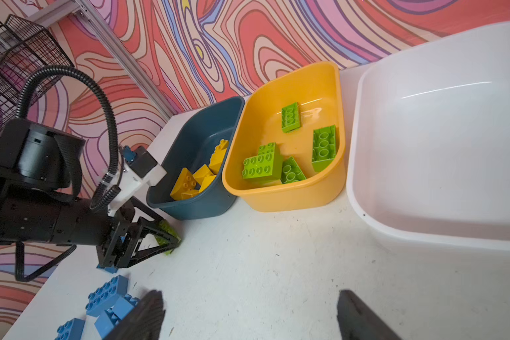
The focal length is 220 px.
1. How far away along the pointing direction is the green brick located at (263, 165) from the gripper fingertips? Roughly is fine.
roughly 23cm
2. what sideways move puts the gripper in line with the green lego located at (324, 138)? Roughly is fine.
right: 11cm
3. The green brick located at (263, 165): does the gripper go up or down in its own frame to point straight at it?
down
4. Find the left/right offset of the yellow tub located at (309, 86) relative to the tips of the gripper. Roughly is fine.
right: 12cm
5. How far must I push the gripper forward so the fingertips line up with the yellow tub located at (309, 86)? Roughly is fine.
roughly 36cm
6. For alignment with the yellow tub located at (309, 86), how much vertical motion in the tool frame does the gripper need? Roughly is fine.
up: 4cm
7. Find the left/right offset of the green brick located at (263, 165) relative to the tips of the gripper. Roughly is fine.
right: 3cm
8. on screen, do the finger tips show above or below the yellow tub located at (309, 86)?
below
